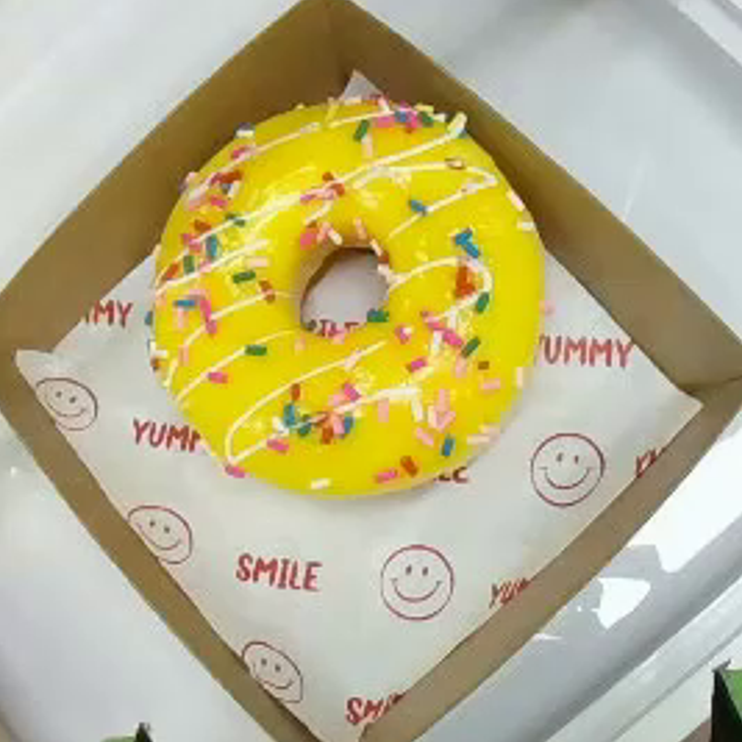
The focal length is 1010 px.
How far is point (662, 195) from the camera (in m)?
0.238
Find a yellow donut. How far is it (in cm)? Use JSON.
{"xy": [384, 404], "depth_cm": 21.2}
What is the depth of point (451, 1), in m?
0.251
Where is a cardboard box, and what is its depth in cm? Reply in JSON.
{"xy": [307, 56], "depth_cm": 24.2}
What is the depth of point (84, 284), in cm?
24.5
